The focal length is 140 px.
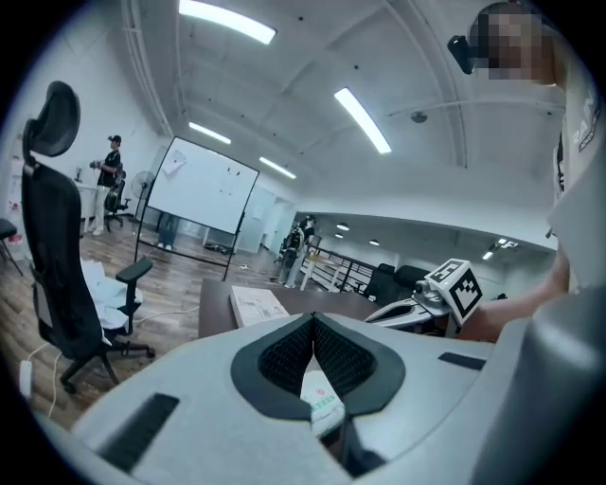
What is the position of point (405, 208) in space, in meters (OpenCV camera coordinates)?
(2.000, -0.694, 2.586)

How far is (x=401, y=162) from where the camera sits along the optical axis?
9.051ft

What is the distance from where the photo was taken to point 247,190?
1698 mm

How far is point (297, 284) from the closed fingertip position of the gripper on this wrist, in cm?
331.6

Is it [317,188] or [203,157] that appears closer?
[203,157]

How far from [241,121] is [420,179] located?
15.595 feet

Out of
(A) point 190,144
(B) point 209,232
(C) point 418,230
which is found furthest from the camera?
(C) point 418,230

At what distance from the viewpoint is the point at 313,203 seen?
198.44 inches

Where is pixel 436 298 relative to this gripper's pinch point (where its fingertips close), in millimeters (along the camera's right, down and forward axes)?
(182, 30, 52)

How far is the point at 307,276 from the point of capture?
291.3 centimetres

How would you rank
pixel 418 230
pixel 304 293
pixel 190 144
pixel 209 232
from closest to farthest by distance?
pixel 304 293 < pixel 190 144 < pixel 209 232 < pixel 418 230

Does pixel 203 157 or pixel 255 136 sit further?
pixel 255 136

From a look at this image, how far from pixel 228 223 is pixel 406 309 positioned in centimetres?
191.1

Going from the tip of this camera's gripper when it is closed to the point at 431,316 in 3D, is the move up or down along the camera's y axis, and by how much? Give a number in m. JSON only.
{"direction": "down", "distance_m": 0.053}

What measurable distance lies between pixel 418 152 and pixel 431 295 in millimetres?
3726

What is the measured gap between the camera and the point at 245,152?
13.598 feet

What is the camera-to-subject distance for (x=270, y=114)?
2822mm

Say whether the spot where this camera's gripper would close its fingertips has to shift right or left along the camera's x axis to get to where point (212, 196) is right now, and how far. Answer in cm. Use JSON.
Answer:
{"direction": "left", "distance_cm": 117.1}

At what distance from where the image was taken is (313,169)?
4770 millimetres

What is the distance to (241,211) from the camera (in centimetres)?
172.0

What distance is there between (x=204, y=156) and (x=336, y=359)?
210.2 centimetres

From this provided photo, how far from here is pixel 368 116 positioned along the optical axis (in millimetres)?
1388

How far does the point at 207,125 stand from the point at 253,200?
9.383 feet

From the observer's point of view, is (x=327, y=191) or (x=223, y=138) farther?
(x=327, y=191)

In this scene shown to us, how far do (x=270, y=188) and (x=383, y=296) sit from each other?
4.792 m

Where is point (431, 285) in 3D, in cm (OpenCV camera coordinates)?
(20.2, 7.1, 18.8)

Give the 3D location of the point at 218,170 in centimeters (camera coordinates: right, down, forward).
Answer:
(-109.9, -87.1, 146.8)
